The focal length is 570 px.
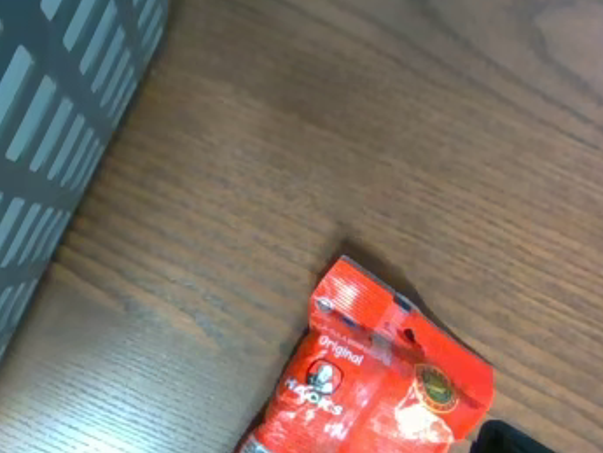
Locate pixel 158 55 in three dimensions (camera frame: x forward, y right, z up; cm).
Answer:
(32.8, -8.5, 10.0)

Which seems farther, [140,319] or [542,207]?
[542,207]

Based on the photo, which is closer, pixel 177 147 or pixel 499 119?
pixel 177 147

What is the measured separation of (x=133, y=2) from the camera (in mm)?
207

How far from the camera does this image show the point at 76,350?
30.8 centimetres

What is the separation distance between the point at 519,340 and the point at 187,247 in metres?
0.198

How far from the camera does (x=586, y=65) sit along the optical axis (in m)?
0.360

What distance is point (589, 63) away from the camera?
360mm

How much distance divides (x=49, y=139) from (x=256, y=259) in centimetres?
16.3

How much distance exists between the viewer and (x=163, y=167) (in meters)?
0.323

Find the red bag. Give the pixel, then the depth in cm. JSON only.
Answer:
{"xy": [353, 417], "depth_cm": 29.3}

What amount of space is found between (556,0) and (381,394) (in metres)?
0.253

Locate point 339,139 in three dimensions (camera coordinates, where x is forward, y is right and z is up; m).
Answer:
(0.338, 0.021, 0.050)

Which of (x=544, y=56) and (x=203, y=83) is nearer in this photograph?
(x=203, y=83)

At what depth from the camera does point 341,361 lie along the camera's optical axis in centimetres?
29.2

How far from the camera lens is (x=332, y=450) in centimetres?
29.1

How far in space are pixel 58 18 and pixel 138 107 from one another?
0.591 ft

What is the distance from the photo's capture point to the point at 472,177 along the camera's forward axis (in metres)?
0.346
